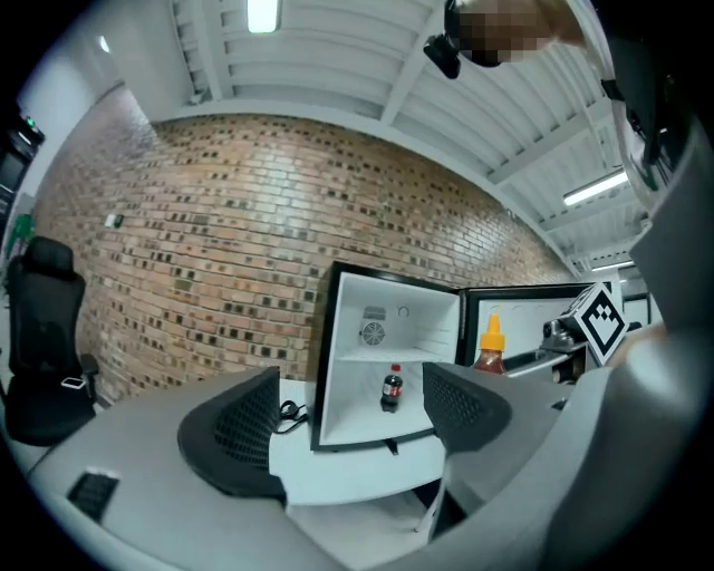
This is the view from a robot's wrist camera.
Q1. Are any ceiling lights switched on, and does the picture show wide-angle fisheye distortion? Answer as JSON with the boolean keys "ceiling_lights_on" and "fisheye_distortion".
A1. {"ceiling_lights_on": true, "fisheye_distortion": true}

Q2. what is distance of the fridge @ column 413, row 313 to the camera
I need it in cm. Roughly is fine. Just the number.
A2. 64

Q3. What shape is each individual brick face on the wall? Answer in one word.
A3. Rectangular

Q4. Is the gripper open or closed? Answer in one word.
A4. Open

